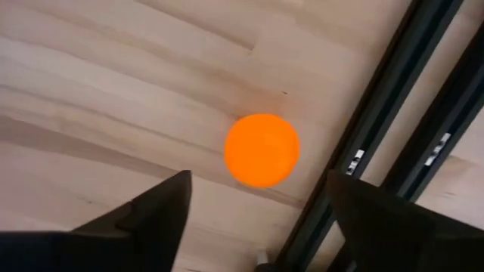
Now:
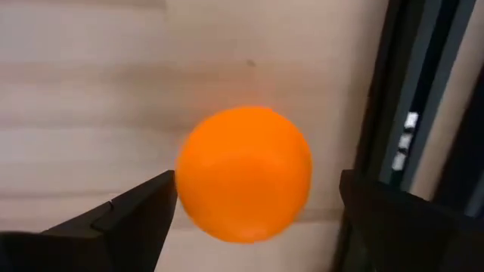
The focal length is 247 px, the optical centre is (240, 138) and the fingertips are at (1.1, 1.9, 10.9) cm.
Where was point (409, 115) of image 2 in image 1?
[358, 151]
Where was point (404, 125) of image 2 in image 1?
[355, 156]
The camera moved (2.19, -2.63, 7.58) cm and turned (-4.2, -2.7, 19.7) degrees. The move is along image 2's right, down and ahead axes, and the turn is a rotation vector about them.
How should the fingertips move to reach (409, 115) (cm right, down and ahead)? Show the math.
In image 1: (358, 151)
Lens distortion: small
Corrected for the turn = (358, 151) rotated by (4.2, 2.7, -19.7) degrees = (367, 90)
Parallax in x = 367 - 409 = -42 px
Pixels from centre = 367 - 240 = 127 px
Depth = (focal length * move right - pixels from centre * move ahead) / parallax = (247 * 2.19 - 127 * 7.58) / (-42) = (540.93 - 962.66) / (-42) = -421.73 / (-42) = 10.0 cm
Right of the camera: about 7.0 cm
Down from the camera: about -0.9 cm
Offset = (right, down, depth) - fingertips = (7.0, -0.9, 10.0) - (1.1, 1.9, 10.9) = (5.9, -2.8, -0.9) cm
Between the fingers? no
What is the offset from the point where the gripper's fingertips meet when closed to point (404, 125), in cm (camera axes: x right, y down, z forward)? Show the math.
In image 1: (355, 156)
Lens distortion: small
Corrected for the turn = (355, 156) rotated by (4.2, 2.7, -19.7) degrees = (366, 96)
Parallax in x = 366 - 404 = -38 px
Pixels from centre = 366 - 240 = 126 px
Depth = (focal length * move right - pixels from centre * move ahead) / parallax = (247 * 2.19 - 126 * 7.58) / (-38) = (540.93 - 955.08) / (-38) = -414.15 / (-38) = 10.9 cm
Right of the camera: about 7.4 cm
Down from the camera: about -0.6 cm
Offset = (right, down, depth) - fingertips = (7.4, -0.6, 10.9) - (1.1, 1.9, 10.9) = (6.3, -2.5, 0.0) cm
Between the fingers? no
